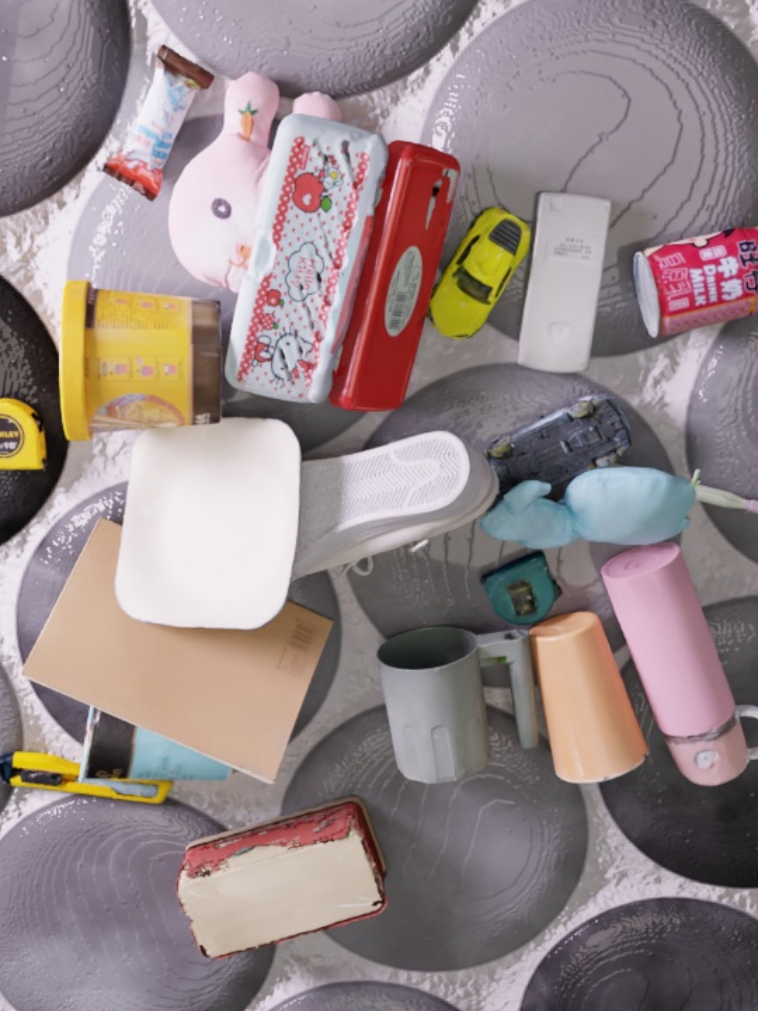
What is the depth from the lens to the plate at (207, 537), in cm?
99.7
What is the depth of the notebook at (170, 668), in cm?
101.9
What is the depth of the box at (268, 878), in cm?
109.3
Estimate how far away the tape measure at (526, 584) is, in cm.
104.9
